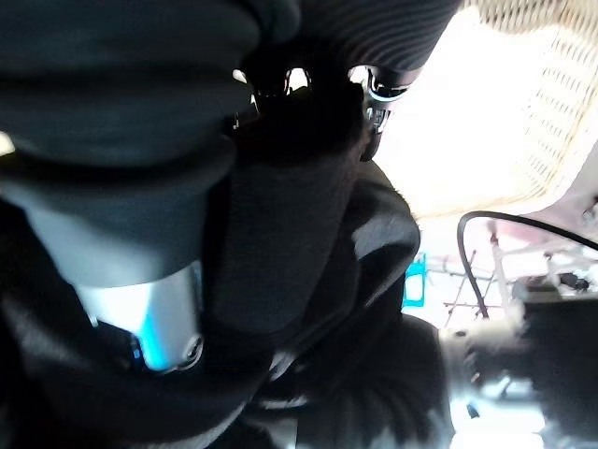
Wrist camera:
**Camera distance of pixel [154, 248]? Give it in centimeters. A rough figure will do. Reply in plain English.**
The depth of pixel [154, 248] is 6 cm.

**Pixel [532, 120] further away than pixel [455, 371]? Yes or no?**
Yes

**how far is it pixel [532, 120] to pixel [455, 371]
Give it in centimeters. A rough figure will do. Reply in plain English.**
The direct distance between pixel [532, 120] and pixel [455, 371] works out to 34 cm.

**How much is the distance from pixel [444, 191] to pixel [497, 114]? Give it in centimeters. A rough figure will do. Reply in plain English.**
A straight line from pixel [444, 191] to pixel [497, 114] would be 11 cm long.

**Which is the far one, pixel [444, 191] or pixel [500, 73]? Reply in plain English.**
Between pixel [444, 191] and pixel [500, 73], the one lying at greater depth is pixel [444, 191].

**52 cm — is pixel [512, 81] closer than that to the camera? Yes or no?**
Yes

**Compute the depth of pixel [497, 114] in camera coordinates. Give it in centimeters. A rough figure will do. Reply in plain English.**
Along the camera's viewing axis, pixel [497, 114] is 34 cm out.

